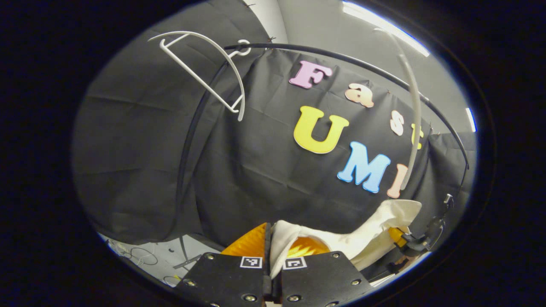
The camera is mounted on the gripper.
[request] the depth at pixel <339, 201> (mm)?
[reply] approximately 771 millimeters
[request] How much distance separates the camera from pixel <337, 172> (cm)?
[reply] approximately 79.1 centimeters
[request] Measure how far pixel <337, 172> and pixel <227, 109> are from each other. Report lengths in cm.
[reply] approximately 85.5 centimeters
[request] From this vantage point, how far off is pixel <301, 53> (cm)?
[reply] approximately 87.7 centimeters
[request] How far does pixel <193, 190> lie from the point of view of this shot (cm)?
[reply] approximately 83.2 centimeters
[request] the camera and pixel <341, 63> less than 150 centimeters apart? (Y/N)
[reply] Y
